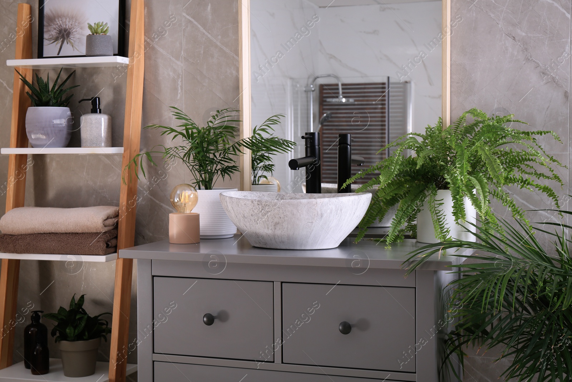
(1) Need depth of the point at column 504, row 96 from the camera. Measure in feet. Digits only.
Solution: 6.8
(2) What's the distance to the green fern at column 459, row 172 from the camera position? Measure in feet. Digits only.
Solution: 5.8
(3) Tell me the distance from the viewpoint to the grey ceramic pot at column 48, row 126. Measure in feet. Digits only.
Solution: 7.6
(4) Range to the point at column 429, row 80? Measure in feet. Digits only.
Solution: 6.9
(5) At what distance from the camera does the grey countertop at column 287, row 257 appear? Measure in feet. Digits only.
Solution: 5.8
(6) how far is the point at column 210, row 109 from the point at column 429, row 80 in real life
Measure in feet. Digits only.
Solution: 2.3
